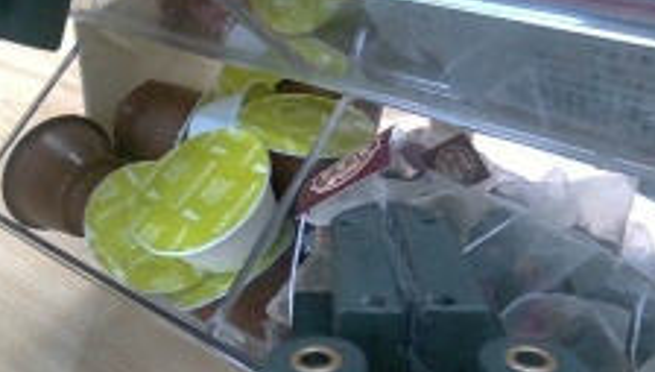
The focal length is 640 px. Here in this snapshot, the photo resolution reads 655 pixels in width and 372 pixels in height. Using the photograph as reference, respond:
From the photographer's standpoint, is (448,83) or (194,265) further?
(194,265)

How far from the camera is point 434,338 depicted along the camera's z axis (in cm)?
7.6

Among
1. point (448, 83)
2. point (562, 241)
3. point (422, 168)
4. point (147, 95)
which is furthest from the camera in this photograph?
point (147, 95)

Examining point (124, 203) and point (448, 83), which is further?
point (124, 203)

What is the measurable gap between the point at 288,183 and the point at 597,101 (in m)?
0.11

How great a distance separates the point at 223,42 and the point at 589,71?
0.432ft

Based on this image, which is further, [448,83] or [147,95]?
[147,95]

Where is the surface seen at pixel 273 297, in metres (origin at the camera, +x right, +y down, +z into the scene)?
(-0.018, 0.038, 0.215)

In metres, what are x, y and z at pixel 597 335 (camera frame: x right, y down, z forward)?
(0.076, 0.042, 0.176)

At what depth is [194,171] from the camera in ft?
0.73

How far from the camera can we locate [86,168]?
25.4 centimetres

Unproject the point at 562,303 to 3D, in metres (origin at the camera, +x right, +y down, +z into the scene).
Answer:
(0.070, 0.035, 0.187)

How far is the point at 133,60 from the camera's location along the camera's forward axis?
28.2 centimetres

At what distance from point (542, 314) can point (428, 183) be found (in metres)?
0.06

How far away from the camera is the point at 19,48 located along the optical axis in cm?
55.1

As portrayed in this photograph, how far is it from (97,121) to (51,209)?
0.05 m

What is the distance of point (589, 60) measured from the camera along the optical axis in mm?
136

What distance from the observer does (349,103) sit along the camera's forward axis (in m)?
0.22

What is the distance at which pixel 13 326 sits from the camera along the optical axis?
0.30m

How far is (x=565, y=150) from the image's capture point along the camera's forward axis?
0.16 metres

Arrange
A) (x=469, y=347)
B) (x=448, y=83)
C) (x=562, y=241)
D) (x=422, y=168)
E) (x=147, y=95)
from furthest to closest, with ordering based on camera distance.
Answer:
(x=147, y=95)
(x=422, y=168)
(x=562, y=241)
(x=448, y=83)
(x=469, y=347)

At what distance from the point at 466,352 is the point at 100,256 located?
6.95 inches
